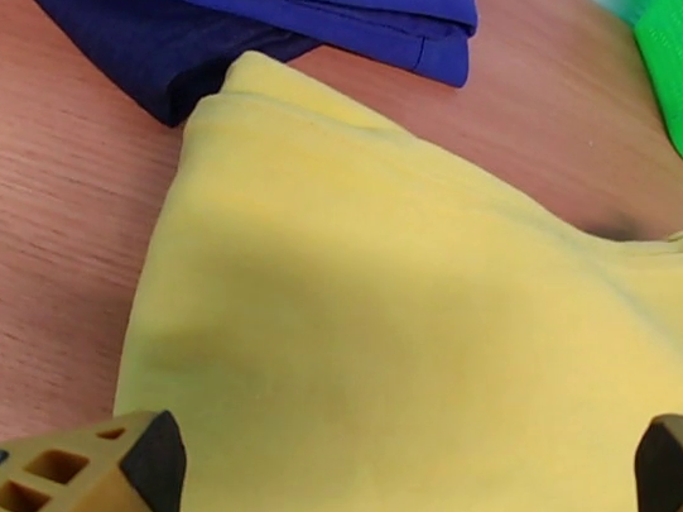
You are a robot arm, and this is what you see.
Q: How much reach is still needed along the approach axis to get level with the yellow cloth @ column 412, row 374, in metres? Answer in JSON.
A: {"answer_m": 0.082}
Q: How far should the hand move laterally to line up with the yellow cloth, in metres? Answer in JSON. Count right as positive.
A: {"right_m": -0.003}
